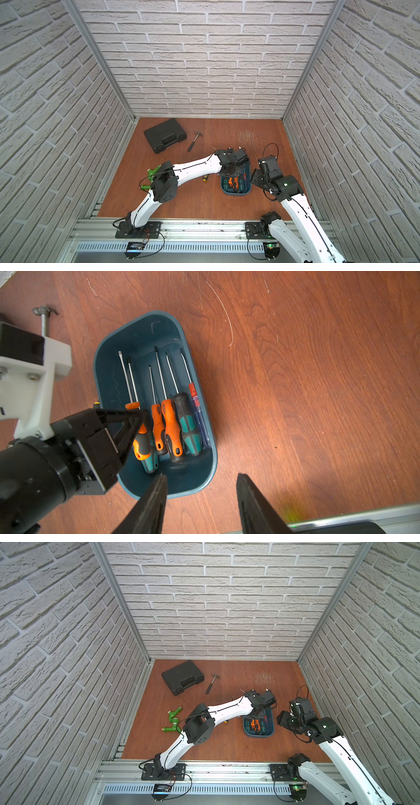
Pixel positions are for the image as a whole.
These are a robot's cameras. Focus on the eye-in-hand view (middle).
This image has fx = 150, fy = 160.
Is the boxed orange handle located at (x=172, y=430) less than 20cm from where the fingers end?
yes
